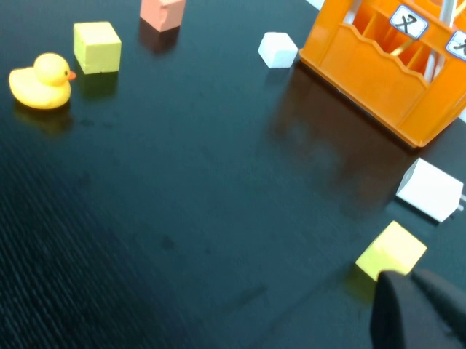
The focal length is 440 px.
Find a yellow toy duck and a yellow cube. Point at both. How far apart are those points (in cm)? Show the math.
Yellow toy duck: pixel (41, 86), depth: about 37.5 cm
Yellow cube: pixel (395, 251), depth: about 35.3 cm
Difference in the image plane: about 32.0 cm
Depth difference = 37.5 - 35.3 = 2.2 cm
Total distance = sqrt(difference in the image plane^2 + depth difference^2) = sqrt(32.0^2 + 2.2^2) = 32.1 cm
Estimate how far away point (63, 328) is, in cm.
27.9
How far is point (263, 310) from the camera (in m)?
0.326
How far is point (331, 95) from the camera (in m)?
0.527
